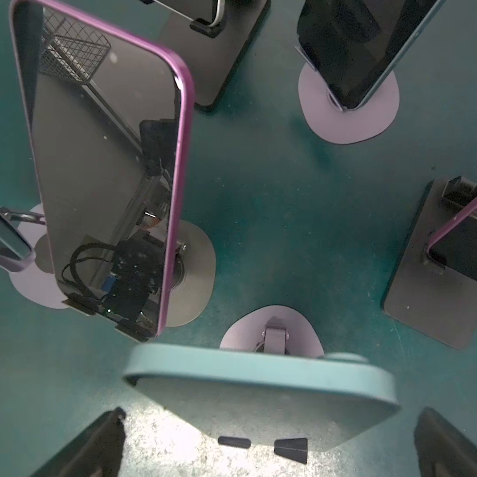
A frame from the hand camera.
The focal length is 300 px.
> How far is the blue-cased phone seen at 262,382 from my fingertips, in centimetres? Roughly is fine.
4 centimetres
